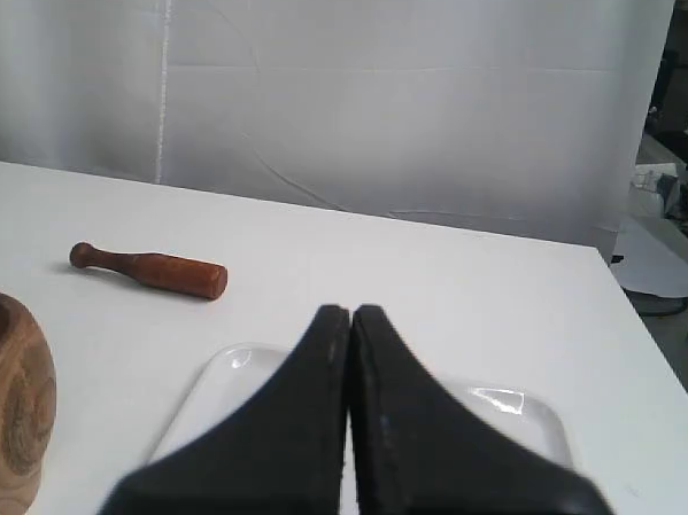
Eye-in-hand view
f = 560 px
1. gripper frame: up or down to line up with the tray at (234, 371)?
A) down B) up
A) down
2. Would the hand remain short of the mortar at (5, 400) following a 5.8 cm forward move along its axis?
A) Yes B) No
A) Yes
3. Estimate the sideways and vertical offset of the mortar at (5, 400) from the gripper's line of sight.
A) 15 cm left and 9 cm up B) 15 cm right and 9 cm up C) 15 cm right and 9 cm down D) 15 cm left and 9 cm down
D) 15 cm left and 9 cm down
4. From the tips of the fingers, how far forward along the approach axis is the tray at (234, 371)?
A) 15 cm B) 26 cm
B) 26 cm
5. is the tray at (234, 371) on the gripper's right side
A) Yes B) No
B) No
